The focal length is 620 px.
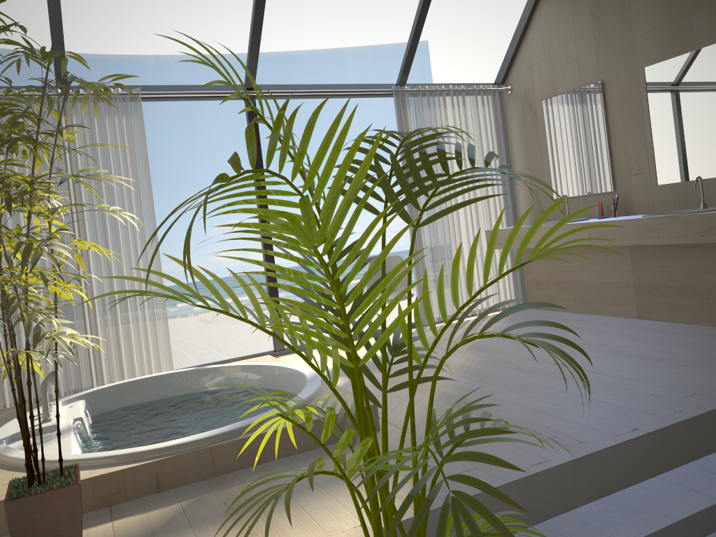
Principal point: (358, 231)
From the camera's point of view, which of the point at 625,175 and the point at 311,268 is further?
the point at 311,268

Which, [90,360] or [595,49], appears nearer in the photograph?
[90,360]

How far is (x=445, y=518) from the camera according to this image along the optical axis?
86cm

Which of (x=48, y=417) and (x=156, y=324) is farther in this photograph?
(x=156, y=324)

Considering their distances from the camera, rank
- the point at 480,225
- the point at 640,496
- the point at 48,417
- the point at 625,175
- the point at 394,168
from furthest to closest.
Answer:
the point at 480,225 → the point at 625,175 → the point at 48,417 → the point at 640,496 → the point at 394,168

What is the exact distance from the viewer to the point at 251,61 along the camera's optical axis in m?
4.72

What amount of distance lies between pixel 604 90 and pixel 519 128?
1022mm

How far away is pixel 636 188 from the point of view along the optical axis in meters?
4.69

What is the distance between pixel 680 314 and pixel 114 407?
3.79 m

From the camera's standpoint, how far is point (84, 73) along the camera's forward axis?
13.8 metres

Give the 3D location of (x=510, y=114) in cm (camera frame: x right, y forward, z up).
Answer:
(144, 588, 111)

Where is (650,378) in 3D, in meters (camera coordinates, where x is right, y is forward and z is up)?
(1.47, 3.12, -0.74)

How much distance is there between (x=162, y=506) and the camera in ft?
7.41

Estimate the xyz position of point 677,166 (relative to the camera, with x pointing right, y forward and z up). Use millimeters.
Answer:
(2253, 4370, 461)

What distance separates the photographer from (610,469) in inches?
91.0

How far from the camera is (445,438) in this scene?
2614mm

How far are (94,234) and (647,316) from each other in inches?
157

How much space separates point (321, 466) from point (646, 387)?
95.7 inches

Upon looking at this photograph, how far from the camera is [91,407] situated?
363 cm

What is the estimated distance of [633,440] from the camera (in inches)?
93.3

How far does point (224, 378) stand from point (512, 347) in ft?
6.32

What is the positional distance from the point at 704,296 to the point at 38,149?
4024 mm

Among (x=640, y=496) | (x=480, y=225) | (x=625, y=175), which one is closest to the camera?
(x=640, y=496)
